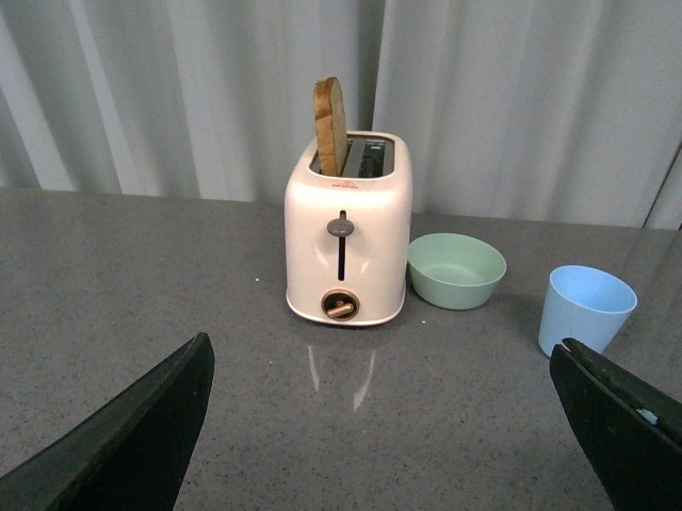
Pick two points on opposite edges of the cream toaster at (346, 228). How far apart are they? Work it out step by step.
Physical span ≈ 12.0 cm
Opposite edges: (286, 228), (409, 228)
Apparent span = 409 - 286 = 123 px
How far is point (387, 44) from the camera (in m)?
0.57
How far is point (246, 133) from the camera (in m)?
0.69
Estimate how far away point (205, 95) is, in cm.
64.8
